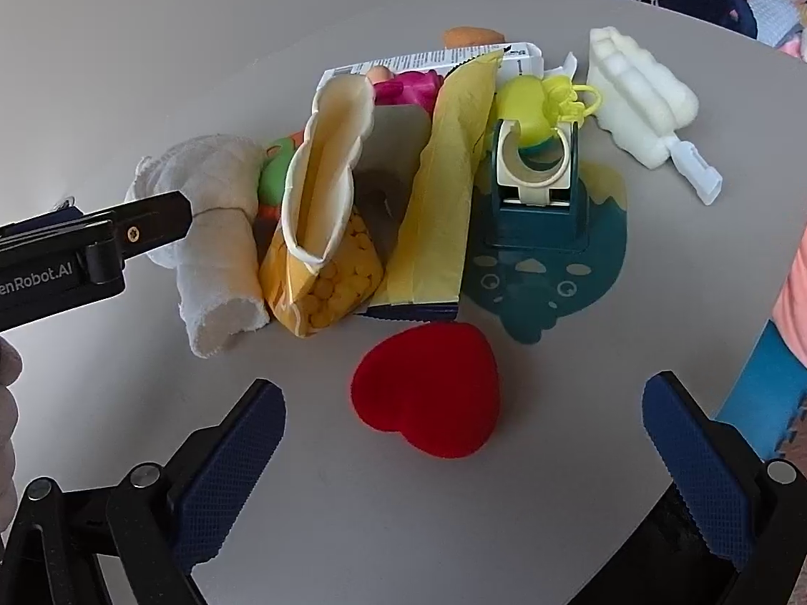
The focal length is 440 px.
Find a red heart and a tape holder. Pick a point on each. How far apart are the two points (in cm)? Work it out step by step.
Red heart: pixel (426, 396), depth ≈ 12.5 cm
Tape holder: pixel (537, 185), depth ≈ 15.8 cm
Offset across the image ≈ 7.7 cm
Depth offset = 15.8 - 12.5 = 3.3 cm
Distance = √(offset across the image² + depth offset²) = √(7.7² + 3.3²) = 8.4 cm
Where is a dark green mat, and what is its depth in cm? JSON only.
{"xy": [555, 271], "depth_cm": 17.5}
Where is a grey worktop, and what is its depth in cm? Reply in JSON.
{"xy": [390, 528], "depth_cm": 12.1}
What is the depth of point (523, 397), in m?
0.144
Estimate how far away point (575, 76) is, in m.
0.273
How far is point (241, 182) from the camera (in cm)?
17.6
